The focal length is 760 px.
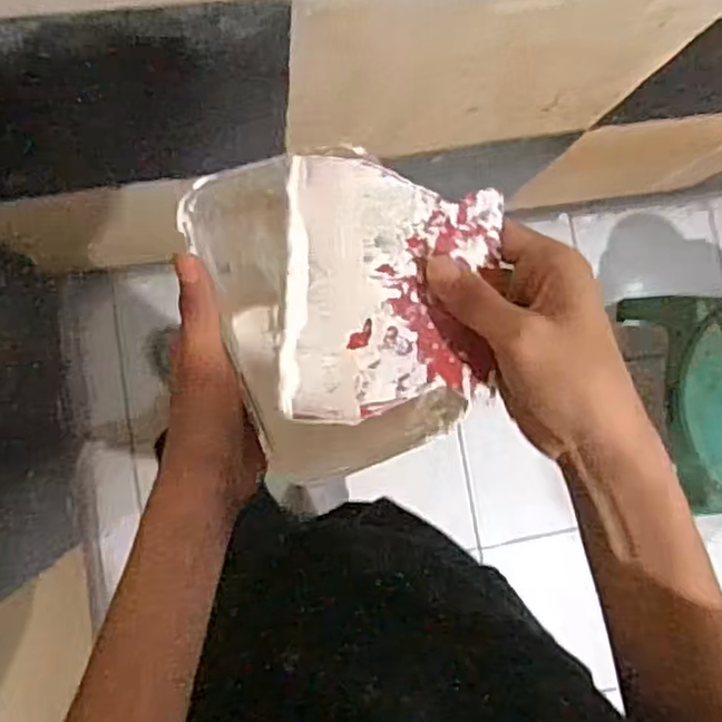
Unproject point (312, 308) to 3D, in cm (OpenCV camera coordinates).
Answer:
(-2.3, -2.6, 36.1)

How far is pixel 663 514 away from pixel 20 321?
2.583 ft

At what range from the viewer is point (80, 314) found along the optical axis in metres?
0.958

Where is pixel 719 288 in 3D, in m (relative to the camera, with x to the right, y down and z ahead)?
(0.691, -0.145, 1.459)

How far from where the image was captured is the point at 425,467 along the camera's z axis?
56.08 inches

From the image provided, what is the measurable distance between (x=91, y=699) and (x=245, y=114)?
19.53 inches

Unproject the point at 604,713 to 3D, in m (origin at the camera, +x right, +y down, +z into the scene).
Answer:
(0.125, 0.179, 0.402)

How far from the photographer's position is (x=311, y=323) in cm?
36.1

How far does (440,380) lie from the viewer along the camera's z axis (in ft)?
1.216

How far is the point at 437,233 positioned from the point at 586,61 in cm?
46.9

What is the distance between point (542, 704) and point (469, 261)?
0.239 m

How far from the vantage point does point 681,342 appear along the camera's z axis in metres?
1.242

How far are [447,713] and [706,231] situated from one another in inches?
49.46

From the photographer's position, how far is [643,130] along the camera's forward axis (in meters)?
1.283

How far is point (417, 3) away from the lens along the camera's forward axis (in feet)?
1.874

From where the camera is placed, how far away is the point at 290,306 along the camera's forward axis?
1.172 feet

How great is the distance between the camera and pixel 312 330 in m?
0.361
